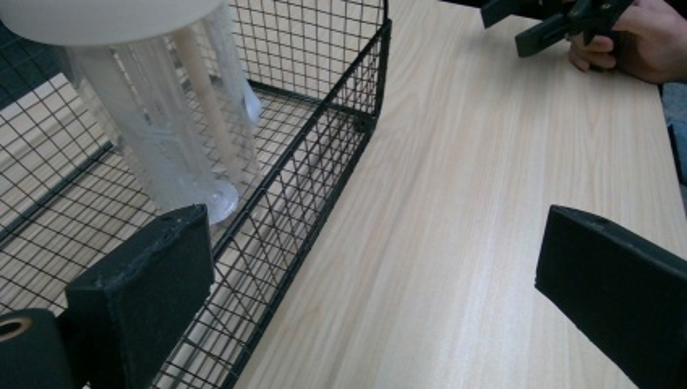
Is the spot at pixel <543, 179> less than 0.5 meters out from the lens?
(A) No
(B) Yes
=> (B) Yes
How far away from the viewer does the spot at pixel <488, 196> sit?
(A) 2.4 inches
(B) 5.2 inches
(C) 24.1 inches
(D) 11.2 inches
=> (D) 11.2 inches
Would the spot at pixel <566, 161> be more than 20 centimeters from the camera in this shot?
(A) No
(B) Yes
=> (B) Yes
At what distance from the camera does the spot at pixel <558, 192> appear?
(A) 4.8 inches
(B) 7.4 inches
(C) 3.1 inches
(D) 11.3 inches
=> (D) 11.3 inches
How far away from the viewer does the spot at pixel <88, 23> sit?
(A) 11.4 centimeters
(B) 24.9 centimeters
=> (A) 11.4 centimeters
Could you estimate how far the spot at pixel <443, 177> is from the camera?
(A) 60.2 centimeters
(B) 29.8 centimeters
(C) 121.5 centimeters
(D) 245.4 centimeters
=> (B) 29.8 centimeters
